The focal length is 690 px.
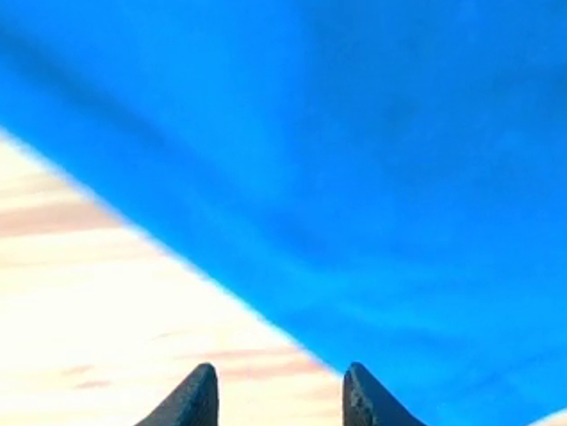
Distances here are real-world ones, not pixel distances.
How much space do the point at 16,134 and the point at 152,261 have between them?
0.157ft

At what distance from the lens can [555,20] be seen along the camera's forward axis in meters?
0.13

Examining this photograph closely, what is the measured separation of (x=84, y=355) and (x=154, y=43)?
11.1cm

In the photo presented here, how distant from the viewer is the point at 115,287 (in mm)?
190

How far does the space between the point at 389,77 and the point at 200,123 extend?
4.0 cm

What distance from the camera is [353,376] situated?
0.449ft

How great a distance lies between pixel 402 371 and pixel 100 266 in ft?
0.29

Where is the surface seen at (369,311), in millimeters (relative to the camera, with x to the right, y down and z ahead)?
(23, 27, 184)

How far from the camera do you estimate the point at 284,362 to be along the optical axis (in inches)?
8.03

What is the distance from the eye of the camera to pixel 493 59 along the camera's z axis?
13.7 centimetres

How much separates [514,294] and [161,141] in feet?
0.31

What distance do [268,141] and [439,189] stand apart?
0.132 ft

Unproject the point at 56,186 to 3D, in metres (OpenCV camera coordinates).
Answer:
(-0.055, -0.006, 0.169)

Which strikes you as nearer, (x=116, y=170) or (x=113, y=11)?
(x=113, y=11)

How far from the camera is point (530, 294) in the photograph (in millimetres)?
174

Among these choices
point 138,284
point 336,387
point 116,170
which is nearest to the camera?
point 116,170

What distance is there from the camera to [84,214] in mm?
174

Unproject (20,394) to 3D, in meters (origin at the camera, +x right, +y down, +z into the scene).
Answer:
(-0.088, 0.061, 0.225)

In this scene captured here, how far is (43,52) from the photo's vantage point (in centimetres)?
13.9

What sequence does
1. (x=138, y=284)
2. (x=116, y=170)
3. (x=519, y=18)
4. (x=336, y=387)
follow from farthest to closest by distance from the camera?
(x=336, y=387)
(x=138, y=284)
(x=116, y=170)
(x=519, y=18)

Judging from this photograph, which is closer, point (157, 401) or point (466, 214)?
point (466, 214)

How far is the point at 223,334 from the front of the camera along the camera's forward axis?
7.79 inches

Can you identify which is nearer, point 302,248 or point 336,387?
point 302,248
